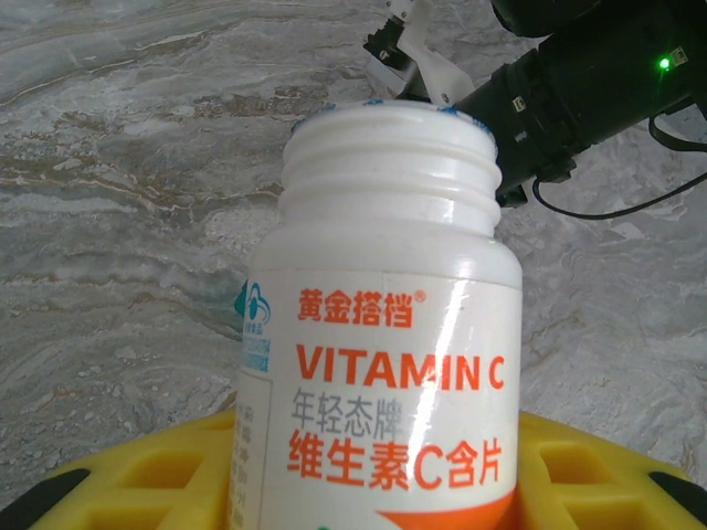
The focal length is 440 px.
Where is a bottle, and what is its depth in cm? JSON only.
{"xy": [377, 403], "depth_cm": 5.4}
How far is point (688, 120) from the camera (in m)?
0.53
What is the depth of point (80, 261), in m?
0.26
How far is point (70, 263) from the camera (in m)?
0.25
